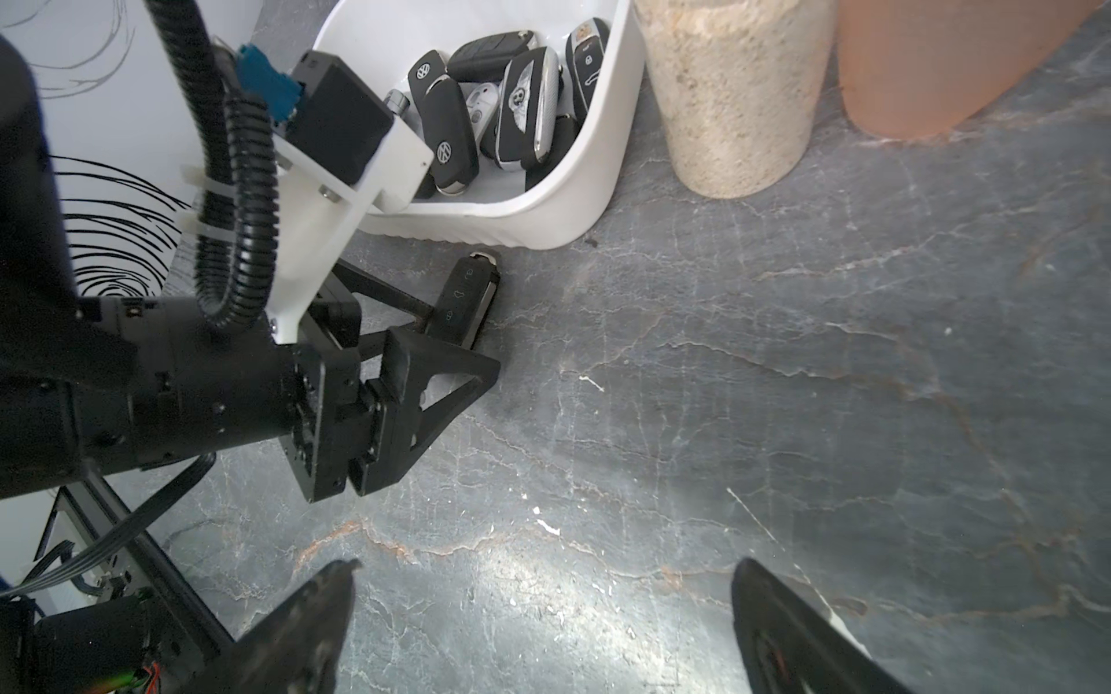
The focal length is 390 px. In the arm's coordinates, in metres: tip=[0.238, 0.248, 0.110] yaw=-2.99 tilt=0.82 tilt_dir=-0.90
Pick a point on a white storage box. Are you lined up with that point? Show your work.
White storage box: at (379, 34)
Going straight down, the gripper lands at: (647, 506)
Error right in the picture ≈ -0.176 m
Error up in the picture ≈ 0.309 m
Picture right, in the arm's axes = (cos(yaw), sin(yaw)) = (cos(-2.99), sin(-2.99)) = (-0.989, -0.151)
Picture up, in the arm's axes = (-sin(yaw), cos(yaw)) = (0.151, -0.989)
Move = error right · picture right + error up · picture up = -0.176 · (-0.989, -0.151) + 0.309 · (0.151, -0.989) = (0.221, -0.279) m
New position = tip + move = (0.238, 0.248) + (0.221, -0.279) = (0.459, -0.031) m
Distance to move = √(0.221² + (-0.279)²) = 0.356 m
Lined up (within 0.02 m)? 0.356 ≥ 0.02, so no
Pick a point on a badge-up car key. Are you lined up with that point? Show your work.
Badge-up car key: at (530, 82)
Going straight down, the gripper lands at: (647, 506)
Error right in the picture ≈ -0.049 m
Error up in the picture ≈ 0.218 m
Picture right, in the arm's axes = (cos(yaw), sin(yaw)) = (cos(-2.99), sin(-2.99)) = (-0.989, -0.151)
Picture up, in the arm's axes = (-sin(yaw), cos(yaw)) = (0.151, -0.989)
Move = error right · picture right + error up · picture up = -0.049 · (-0.989, -0.151) + 0.218 · (0.151, -0.989) = (0.081, -0.208) m
New position = tip + move = (0.238, 0.248) + (0.081, -0.208) = (0.319, 0.040) m
Distance to move = √(0.081² + (-0.208)²) = 0.223 m
Lined up (within 0.02 m)? 0.223 ≥ 0.02, so no
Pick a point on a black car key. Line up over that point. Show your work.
Black car key: at (480, 61)
Going straight down, the gripper lands at: (647, 506)
Error right in the picture ≈ -0.093 m
Error up in the picture ≈ 0.262 m
Picture right, in the arm's axes = (cos(yaw), sin(yaw)) = (cos(-2.99), sin(-2.99)) = (-0.989, -0.151)
Picture up, in the arm's axes = (-sin(yaw), cos(yaw)) = (0.151, -0.989)
Move = error right · picture right + error up · picture up = -0.093 · (-0.989, -0.151) + 0.262 · (0.151, -0.989) = (0.132, -0.245) m
New position = tip + move = (0.238, 0.248) + (0.132, -0.245) = (0.370, 0.003) m
Distance to move = √(0.132² + (-0.245)²) = 0.278 m
Lined up to begin with (within 0.02 m)? 0.278 ≥ 0.02, so no
